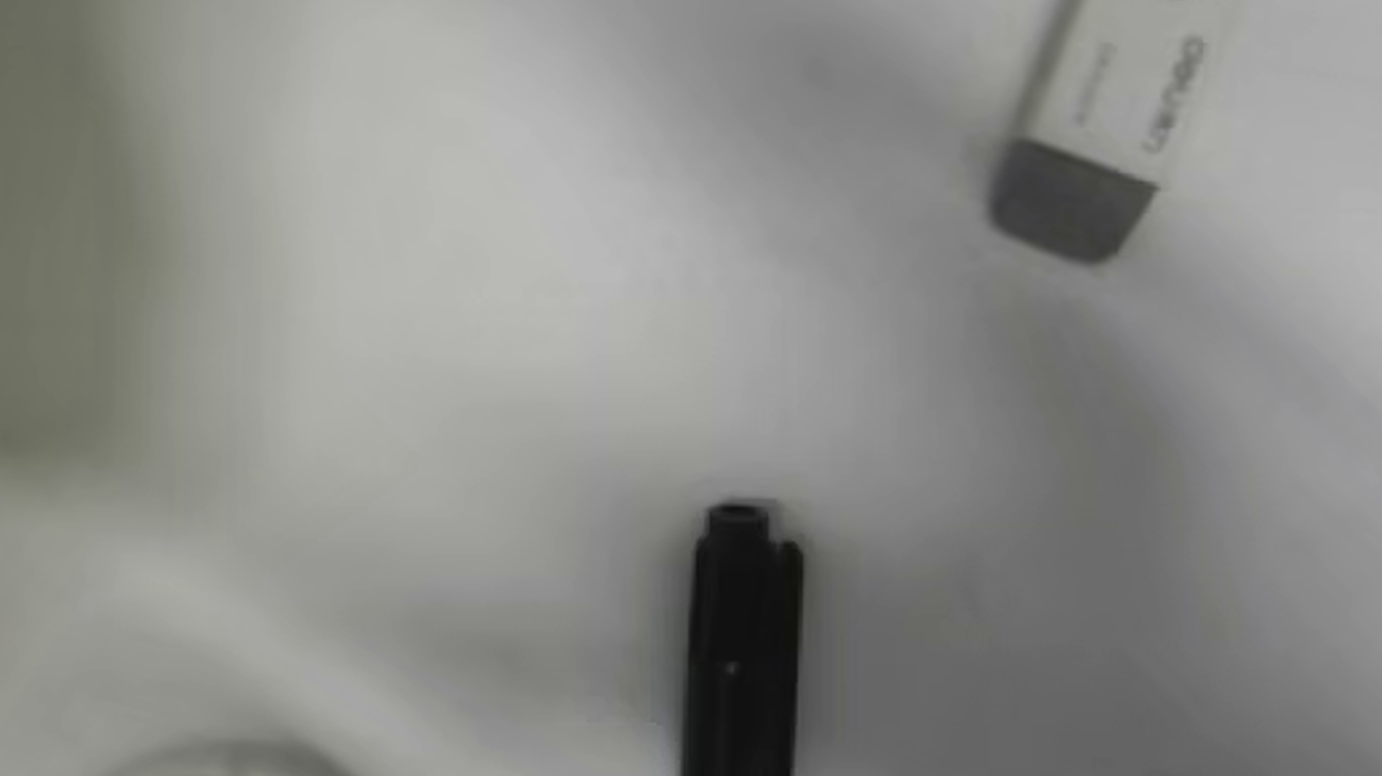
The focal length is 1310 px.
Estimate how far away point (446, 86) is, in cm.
15.7
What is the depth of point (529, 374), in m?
0.17
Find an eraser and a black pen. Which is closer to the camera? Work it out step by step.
Eraser: at (1129, 65), depth ~ 14.6 cm
Black pen: at (743, 625), depth ~ 16.7 cm
Compare the depths: 14.6 < 16.7
Closer: eraser
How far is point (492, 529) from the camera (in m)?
0.17
